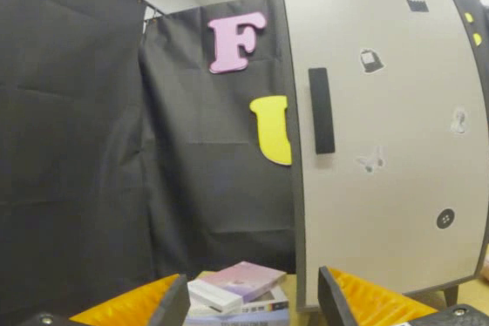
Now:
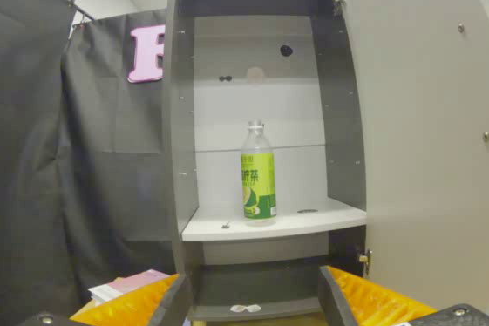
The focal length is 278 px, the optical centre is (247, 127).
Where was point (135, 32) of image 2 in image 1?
[213, 24]
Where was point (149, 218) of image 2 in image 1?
[238, 209]
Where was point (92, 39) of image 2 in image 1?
[168, 32]
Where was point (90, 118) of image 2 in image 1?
[174, 111]
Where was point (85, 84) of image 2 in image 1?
[167, 77]
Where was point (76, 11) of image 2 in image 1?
[146, 6]
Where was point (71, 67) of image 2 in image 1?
[150, 60]
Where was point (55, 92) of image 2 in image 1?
[134, 86]
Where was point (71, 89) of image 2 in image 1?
[151, 82]
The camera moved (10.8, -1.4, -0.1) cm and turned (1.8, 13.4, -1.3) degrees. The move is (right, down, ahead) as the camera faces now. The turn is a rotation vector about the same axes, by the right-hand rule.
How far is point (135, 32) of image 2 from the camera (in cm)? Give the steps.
In image 1: (213, 24)
Lens distortion: too large to triangulate
Depth by eye ≈ 128.8 cm
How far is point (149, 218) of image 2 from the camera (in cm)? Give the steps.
In image 1: (238, 209)
Lens distortion: too large to triangulate
Depth by eye ≈ 98.7 cm
